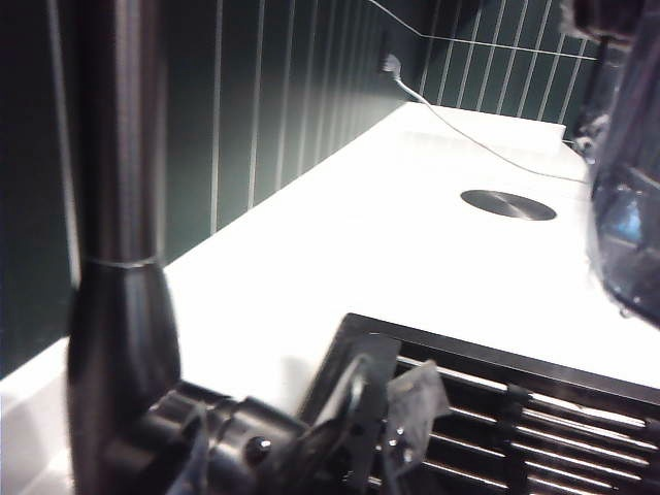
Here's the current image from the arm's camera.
the depth at point (606, 309)? Tell me briefly. Roughly 50.7 cm.
Estimate the camera's range to point (300, 271). Tell me briefly. Somewhere near 48.8 cm.
Now find how far point (378, 437) is from point (276, 73). Tell me briefly. Close to 34.7 cm.
Point (85, 48) and point (276, 73): which one is nearer to the camera? Tell me briefly. Point (85, 48).
Estimate the distance that separates point (300, 271) and point (576, 61). Tell me briefly. Best guess: 164.8 cm.
Depth estimate for point (378, 437), please. Tell me briefly. About 28.8 cm.
Give the 3D distance separating point (85, 48) and point (29, 267). Tell me briefly. Best guess: 13.3 cm.
Estimate depth: point (576, 61). Tell me briefly. Point (576, 61) sits about 168.6 cm away.
